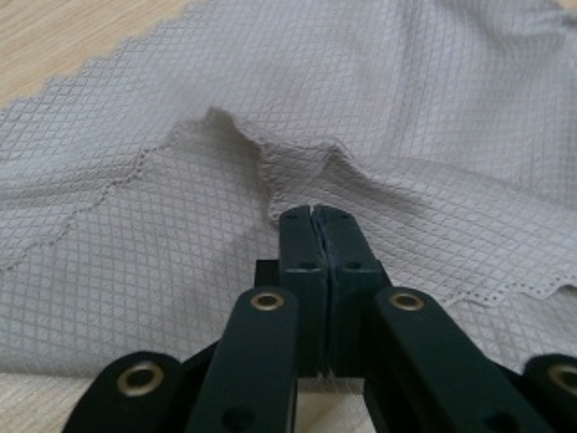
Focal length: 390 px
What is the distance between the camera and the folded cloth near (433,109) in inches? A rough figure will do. 5in.
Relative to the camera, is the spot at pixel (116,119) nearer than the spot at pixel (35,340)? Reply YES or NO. NO.
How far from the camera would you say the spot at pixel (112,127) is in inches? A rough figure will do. 5in.
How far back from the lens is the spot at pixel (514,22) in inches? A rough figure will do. 6in.
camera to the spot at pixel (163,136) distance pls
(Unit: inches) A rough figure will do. 5in.
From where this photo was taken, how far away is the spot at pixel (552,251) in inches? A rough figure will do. 4in.
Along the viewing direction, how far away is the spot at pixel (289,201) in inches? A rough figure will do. 4in.
